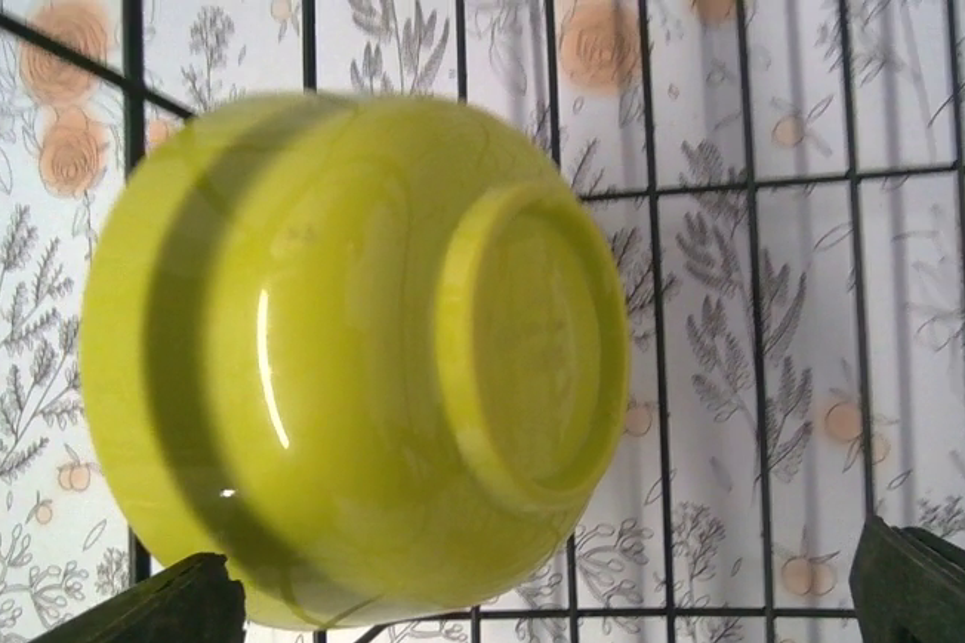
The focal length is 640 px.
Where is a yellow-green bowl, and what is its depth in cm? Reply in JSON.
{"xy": [355, 334], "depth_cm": 9.6}
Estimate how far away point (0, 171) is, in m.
0.243
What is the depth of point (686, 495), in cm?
19.4
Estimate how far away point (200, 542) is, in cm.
10.1
